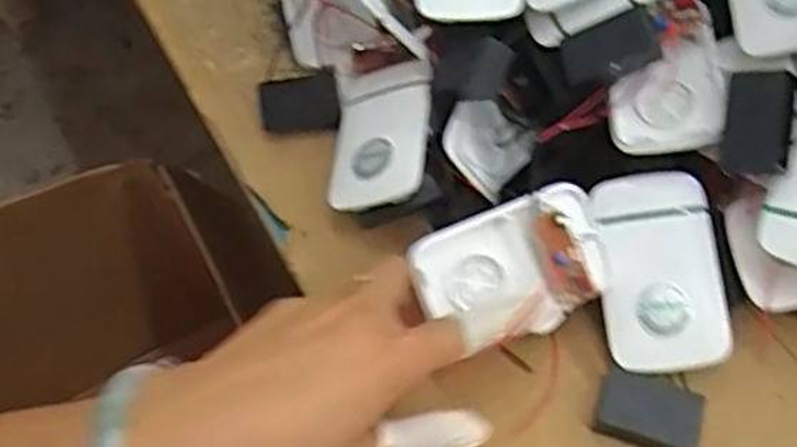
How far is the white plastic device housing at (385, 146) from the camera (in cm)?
47.5
